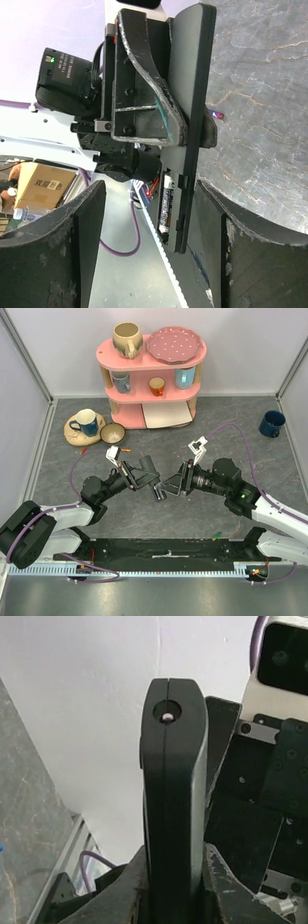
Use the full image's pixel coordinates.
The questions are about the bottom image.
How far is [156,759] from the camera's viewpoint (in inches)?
3.17

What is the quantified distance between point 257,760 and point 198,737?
0.162 m

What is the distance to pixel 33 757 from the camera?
27.72 inches

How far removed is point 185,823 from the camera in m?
0.086

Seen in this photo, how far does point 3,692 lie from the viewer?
0.690 metres

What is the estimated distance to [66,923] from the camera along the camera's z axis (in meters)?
0.082

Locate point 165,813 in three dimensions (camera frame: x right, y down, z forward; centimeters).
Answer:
(0.2, 0.9, 8.5)

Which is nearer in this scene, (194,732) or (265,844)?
(194,732)

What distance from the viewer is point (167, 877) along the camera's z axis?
94 mm

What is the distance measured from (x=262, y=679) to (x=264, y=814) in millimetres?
79

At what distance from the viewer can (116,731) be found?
2.512 feet

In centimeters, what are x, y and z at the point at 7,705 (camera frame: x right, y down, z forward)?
(-22.8, -10.0, 68.8)

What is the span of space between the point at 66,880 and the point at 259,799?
17.44 inches

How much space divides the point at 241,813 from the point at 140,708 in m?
0.545

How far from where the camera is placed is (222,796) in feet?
0.774

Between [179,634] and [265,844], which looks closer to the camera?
[265,844]

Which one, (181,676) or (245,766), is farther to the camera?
(181,676)
